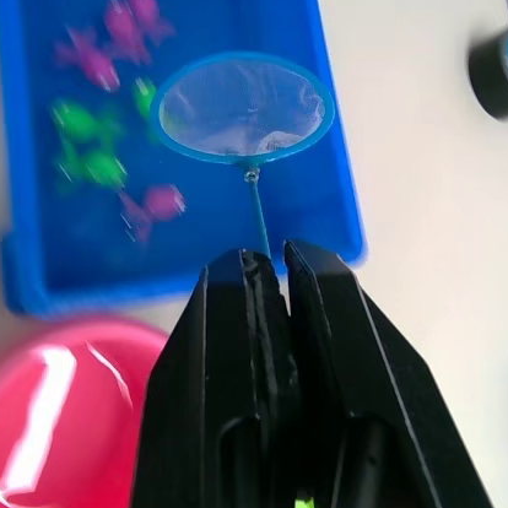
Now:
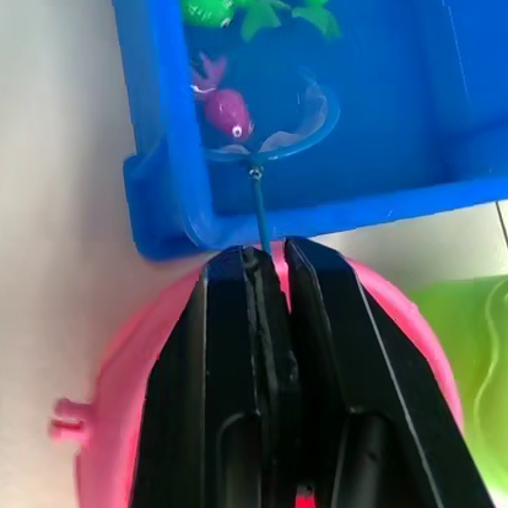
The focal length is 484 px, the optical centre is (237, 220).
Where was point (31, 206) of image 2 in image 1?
out of view
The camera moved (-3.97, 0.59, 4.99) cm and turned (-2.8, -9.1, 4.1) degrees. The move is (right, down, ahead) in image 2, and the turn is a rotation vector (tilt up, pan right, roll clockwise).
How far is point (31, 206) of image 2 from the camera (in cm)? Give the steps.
In image 1: out of view, so can't triangulate
Estimated depth: about 18.7 cm
